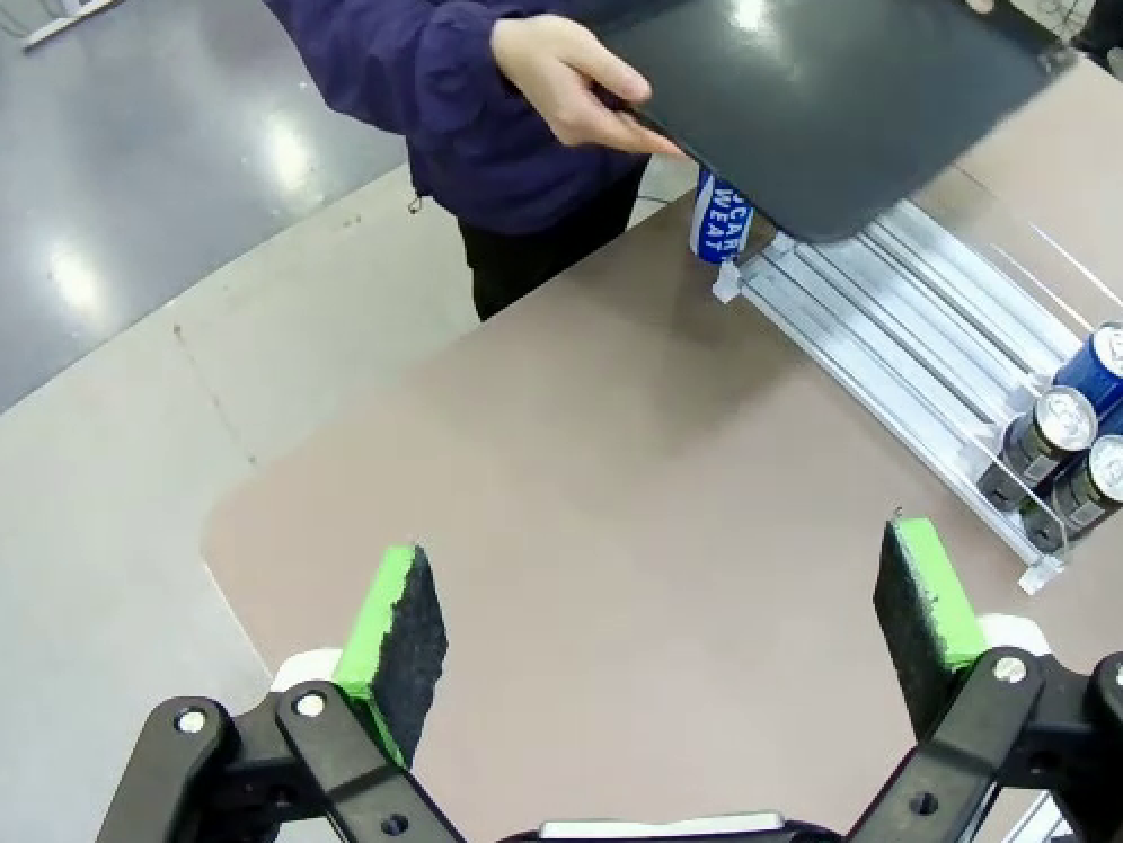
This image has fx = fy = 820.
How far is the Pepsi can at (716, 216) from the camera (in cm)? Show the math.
Physical span ≈ 4.6 cm
Edges: (695, 213), (749, 221)
Span in the image = sqrt((749 - 695)^2 + (221 - 213)^2) = 55 px
Distance = focal length * physical span / span in the image = 820 * 4.6 / 55 = 68.6 cm
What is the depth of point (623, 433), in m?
0.641
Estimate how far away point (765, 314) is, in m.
0.701
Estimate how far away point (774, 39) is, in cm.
63.1
